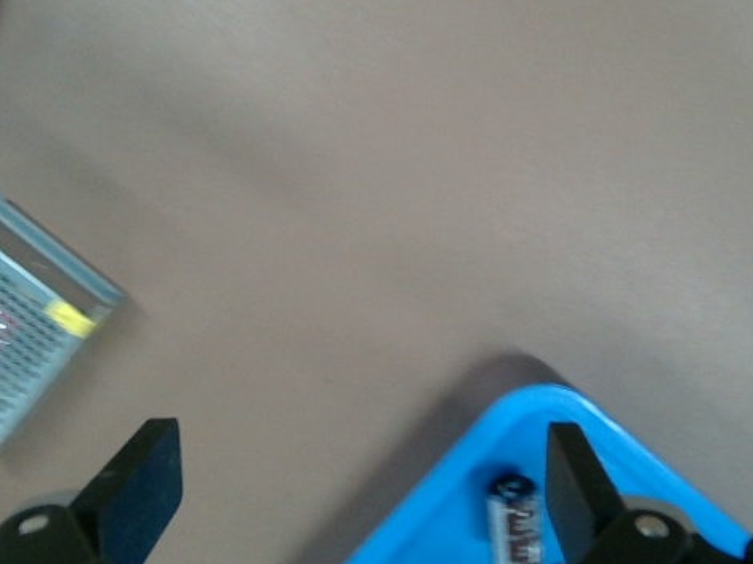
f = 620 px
end effector line-up move for the dark cylindrical capacitor at (513, 497) ... Right: 0.072 m and down: 0.107 m.
jaw tips to the dark cylindrical capacitor at (513, 497) forward along the gripper's axis ... 0.171 m.
